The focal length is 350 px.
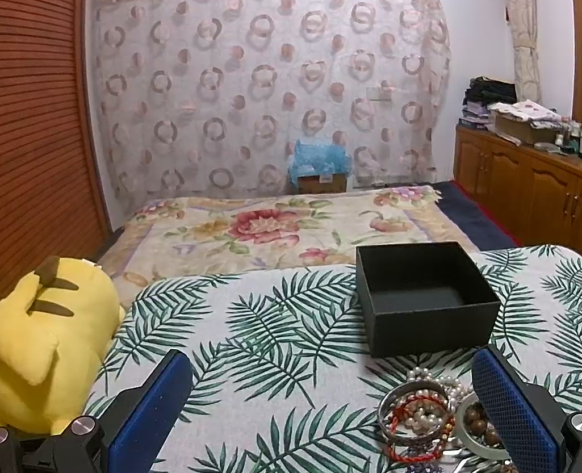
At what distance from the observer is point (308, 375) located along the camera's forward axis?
30.6 centimetres

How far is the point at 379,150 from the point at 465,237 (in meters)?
1.210

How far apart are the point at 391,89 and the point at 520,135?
87.2cm

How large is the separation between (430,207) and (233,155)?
50.66 inches

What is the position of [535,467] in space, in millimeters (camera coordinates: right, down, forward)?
(55, 54, 53)

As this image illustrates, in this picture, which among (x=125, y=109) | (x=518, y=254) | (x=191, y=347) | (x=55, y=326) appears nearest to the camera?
(x=191, y=347)

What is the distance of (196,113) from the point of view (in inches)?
80.03

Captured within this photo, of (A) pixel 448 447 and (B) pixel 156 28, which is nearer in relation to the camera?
(A) pixel 448 447

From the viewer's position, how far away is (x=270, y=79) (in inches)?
78.70

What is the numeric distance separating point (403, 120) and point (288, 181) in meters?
0.858

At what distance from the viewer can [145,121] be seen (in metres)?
2.011

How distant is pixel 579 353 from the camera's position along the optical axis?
0.860 feet

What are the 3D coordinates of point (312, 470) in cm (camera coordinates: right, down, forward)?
(1.1, 17.1, 21.5)

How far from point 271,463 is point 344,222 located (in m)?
1.117

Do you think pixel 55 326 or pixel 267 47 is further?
pixel 267 47

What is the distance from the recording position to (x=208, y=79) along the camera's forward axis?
6.407 ft

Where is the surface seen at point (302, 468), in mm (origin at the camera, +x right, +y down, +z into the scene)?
(4, 171, 218)

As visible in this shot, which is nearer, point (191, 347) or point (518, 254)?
point (191, 347)

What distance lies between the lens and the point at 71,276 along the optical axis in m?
0.614

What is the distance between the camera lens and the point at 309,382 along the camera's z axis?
11.69 inches

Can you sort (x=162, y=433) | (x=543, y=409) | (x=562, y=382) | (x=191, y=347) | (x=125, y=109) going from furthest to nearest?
(x=125, y=109)
(x=191, y=347)
(x=562, y=382)
(x=162, y=433)
(x=543, y=409)

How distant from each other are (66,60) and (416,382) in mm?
1348

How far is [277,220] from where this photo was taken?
1345mm
